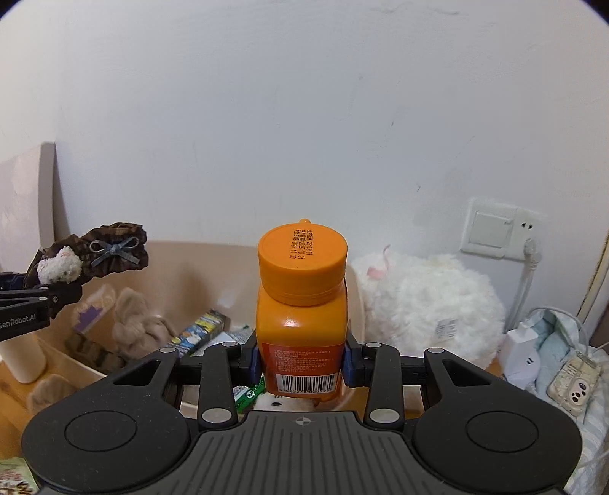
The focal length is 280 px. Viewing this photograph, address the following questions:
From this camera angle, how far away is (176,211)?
0.44m

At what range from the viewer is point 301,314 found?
10.0cm

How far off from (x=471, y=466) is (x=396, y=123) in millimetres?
396

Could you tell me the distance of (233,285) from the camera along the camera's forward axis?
13.69 inches

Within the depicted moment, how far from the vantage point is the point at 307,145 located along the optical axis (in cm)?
37.2

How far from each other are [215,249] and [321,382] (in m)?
0.25

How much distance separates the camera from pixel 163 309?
37.6cm

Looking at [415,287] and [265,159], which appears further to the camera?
[265,159]

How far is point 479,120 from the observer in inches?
12.36

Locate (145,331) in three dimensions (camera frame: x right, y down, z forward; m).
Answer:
(-0.171, 0.067, 0.269)

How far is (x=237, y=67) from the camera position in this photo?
325mm

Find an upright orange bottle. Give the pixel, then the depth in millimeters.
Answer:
[303,305], 100 millimeters

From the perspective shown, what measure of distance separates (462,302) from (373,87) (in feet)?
0.96

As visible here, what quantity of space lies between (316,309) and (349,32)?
0.39 m

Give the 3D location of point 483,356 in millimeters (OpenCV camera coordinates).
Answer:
(181, 89, 236)

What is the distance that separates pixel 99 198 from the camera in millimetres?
447

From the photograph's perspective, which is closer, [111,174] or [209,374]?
[209,374]

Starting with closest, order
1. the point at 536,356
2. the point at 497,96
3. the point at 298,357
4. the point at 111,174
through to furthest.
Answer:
the point at 298,357 < the point at 497,96 < the point at 536,356 < the point at 111,174
